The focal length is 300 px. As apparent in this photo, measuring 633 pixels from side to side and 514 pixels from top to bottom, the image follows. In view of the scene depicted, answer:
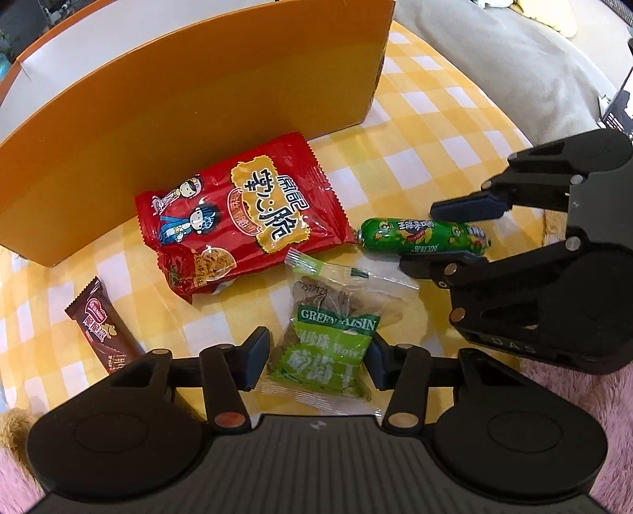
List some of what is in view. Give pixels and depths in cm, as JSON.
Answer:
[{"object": "green raisin packet", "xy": [328, 344], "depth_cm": 12.8}, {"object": "brown chocolate bar", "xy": [101, 328], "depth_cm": 14.5}, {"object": "red noodle-snack bag", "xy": [237, 221], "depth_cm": 15.9}, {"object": "orange box", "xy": [198, 118], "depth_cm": 14.0}]

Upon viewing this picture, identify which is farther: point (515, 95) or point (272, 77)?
point (515, 95)

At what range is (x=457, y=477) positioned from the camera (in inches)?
1.65

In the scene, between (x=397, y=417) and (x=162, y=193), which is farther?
(x=162, y=193)

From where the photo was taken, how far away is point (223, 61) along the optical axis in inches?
4.50

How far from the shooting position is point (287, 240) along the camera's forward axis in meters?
0.163

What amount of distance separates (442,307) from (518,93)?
40.2cm

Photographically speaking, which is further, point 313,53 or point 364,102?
point 364,102

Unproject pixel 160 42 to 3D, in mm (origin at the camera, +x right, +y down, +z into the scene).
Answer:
(-68, -97, 87)

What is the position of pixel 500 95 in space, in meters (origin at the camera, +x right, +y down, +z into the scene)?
(0.288, -0.266, 0.344)

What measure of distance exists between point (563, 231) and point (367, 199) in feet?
0.574

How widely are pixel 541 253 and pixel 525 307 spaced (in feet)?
0.079

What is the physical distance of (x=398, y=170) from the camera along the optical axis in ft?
0.663

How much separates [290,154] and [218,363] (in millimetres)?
138

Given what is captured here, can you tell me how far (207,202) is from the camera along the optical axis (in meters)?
0.162

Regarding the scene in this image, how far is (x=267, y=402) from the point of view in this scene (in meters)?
0.151

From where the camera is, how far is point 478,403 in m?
0.060

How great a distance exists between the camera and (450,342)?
167 mm
